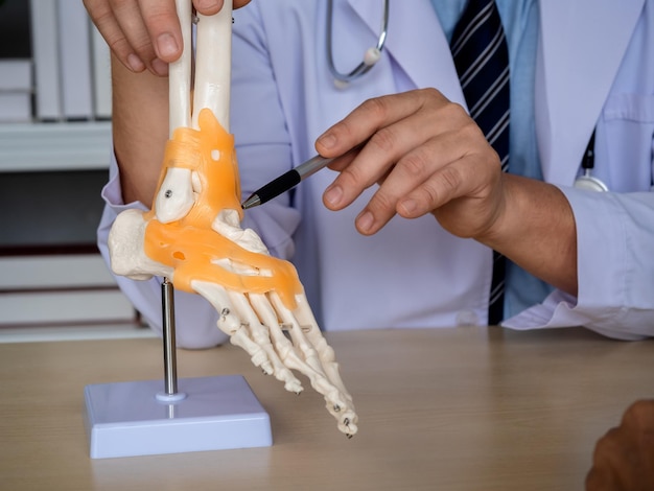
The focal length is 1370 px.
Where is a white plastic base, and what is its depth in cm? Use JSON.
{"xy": [173, 419], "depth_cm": 85.3}
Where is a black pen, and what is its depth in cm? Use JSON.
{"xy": [292, 179], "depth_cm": 98.3}
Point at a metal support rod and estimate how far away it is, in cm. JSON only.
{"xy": [169, 336], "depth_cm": 91.7}
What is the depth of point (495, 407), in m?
0.918
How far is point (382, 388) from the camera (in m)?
0.962
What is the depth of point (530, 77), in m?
1.321
